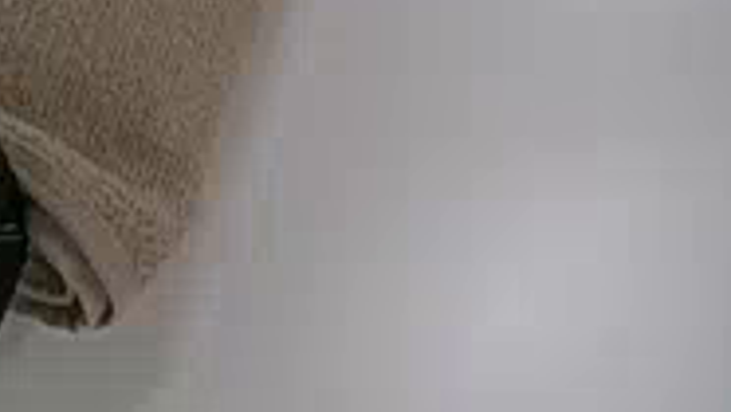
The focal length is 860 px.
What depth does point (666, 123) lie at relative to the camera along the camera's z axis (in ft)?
1.33

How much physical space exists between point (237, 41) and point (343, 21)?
6.1cm

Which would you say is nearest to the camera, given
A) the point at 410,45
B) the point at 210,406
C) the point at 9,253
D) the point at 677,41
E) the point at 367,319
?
the point at 9,253

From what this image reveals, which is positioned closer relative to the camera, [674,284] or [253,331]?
[253,331]

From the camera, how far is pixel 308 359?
0.27 meters

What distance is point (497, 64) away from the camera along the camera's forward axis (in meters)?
0.36

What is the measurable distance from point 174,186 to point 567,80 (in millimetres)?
200

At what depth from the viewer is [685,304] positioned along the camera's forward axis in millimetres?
375

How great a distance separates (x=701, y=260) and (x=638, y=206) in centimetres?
4.1

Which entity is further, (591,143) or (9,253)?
(591,143)

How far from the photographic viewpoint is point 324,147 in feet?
0.99

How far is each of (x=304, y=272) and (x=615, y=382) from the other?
0.14 meters

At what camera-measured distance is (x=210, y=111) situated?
261 millimetres

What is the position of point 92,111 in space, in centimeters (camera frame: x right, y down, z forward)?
(-7.8, -2.7, 23.8)

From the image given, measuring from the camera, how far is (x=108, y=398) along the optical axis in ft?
0.78

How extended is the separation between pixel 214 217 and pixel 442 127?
0.10 meters

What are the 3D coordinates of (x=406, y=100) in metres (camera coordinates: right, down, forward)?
(0.015, -0.040, 0.327)

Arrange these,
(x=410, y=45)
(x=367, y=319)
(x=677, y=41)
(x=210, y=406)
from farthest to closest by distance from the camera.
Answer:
(x=677, y=41) > (x=410, y=45) > (x=367, y=319) > (x=210, y=406)

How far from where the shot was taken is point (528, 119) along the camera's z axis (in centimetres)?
35.8

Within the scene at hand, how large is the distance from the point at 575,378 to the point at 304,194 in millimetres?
129

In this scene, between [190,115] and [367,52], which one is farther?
[367,52]

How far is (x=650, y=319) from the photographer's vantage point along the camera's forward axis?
1.183 ft

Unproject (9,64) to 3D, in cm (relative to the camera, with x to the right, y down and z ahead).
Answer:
(-10.0, -4.0, 23.4)
